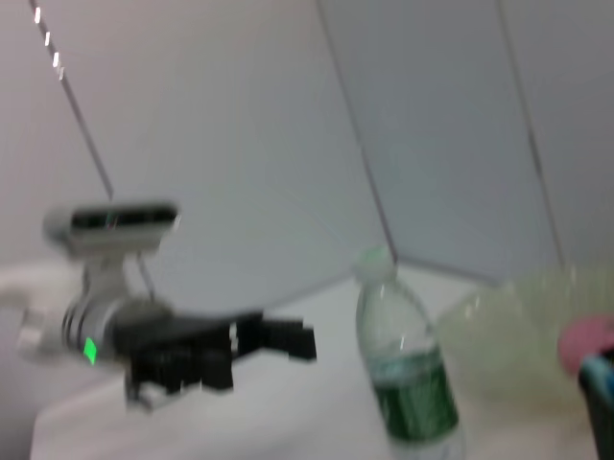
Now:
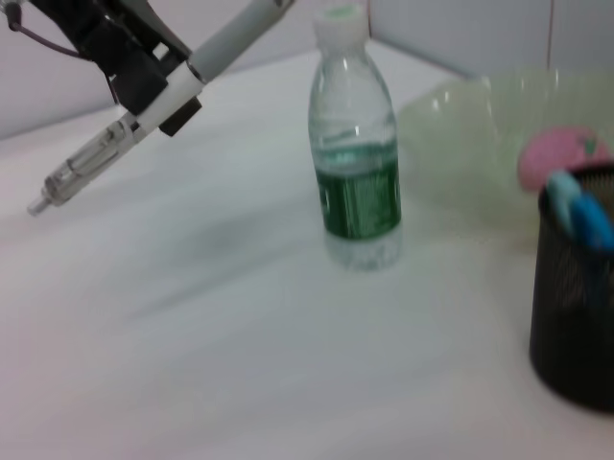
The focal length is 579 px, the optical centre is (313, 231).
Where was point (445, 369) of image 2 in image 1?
out of view
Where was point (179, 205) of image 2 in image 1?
[246, 440]
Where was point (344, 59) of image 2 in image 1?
[381, 287]
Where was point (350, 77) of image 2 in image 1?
[387, 300]
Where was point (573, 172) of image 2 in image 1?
[604, 353]
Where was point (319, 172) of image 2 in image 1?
[375, 384]
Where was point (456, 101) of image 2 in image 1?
[486, 305]
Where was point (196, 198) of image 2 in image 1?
[261, 431]
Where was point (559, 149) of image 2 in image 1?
[590, 336]
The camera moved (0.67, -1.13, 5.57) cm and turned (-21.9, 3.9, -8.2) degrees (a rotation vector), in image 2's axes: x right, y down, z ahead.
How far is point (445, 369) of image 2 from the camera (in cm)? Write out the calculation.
Same point in image 1: out of view, so can't triangulate
Estimated depth: about 34.8 cm
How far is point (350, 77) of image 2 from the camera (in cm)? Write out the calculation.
Same point in image 1: (387, 300)
Lens distortion: small
With the camera's turn undone = (387, 300) rotated by (21.9, -3.9, 8.2) degrees = (354, 83)
Shift in y = 83 - 77 = 6 px, too small to triangulate
Estimated depth: about 36.6 cm
